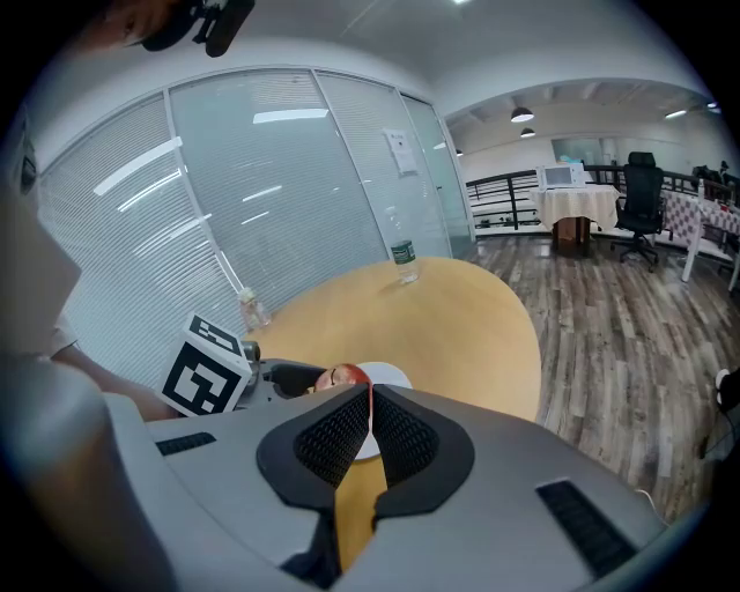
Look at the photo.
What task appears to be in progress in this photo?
Handling fruit with grippers
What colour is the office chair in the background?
The office chair is black.
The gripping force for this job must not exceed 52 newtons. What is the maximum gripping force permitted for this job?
The maximum permitted gripping force is 52 newtons.
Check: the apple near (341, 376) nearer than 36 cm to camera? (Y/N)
Y
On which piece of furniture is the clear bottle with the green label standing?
The bottle is standing on the round table.
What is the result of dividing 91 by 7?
The result of dividing 91 by 7 is 13.
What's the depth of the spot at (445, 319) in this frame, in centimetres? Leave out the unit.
33.3
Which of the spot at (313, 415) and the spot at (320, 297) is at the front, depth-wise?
spot at (313, 415)
